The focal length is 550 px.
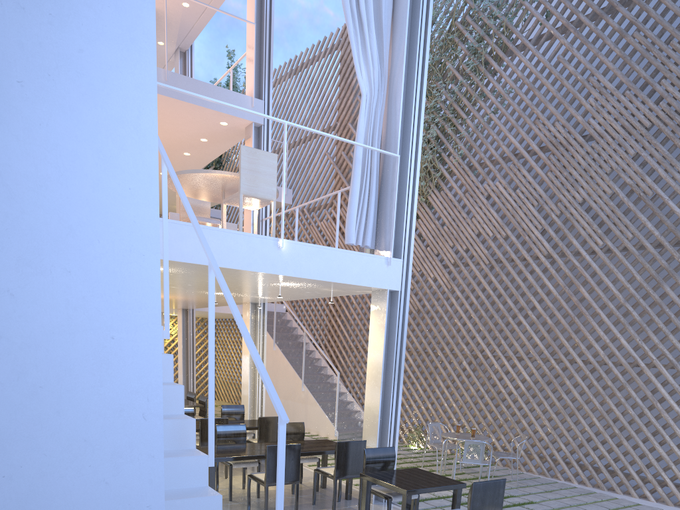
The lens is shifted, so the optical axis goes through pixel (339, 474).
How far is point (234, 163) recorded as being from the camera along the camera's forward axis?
7.97 m

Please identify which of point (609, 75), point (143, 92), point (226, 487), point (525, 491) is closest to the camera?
point (143, 92)

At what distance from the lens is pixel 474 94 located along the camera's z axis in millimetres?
4447

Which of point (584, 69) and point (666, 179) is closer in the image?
point (666, 179)

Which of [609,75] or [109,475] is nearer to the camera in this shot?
[109,475]

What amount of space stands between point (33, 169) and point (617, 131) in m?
4.33

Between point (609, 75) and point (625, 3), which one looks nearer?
point (625, 3)

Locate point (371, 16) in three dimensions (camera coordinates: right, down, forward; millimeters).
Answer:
(156, -2270, 2705)

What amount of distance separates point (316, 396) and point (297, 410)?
281 millimetres

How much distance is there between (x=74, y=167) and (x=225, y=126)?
15.0ft

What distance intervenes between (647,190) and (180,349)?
15.1ft

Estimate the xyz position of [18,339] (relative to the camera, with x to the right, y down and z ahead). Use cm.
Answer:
(-31, -13, 53)

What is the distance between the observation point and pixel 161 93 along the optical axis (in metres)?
3.82

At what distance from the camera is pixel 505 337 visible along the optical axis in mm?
4551

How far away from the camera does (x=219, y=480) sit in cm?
363

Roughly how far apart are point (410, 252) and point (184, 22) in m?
3.98

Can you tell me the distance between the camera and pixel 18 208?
51 centimetres

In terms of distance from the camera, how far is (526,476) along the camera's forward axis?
428 cm

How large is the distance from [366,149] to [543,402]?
7.63 feet

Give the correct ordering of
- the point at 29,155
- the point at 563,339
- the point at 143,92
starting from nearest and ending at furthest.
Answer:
the point at 29,155 → the point at 143,92 → the point at 563,339

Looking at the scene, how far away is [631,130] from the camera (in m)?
3.60

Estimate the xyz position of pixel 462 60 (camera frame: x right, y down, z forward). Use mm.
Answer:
(1033, -3496, 4607)

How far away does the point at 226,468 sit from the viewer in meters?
3.66
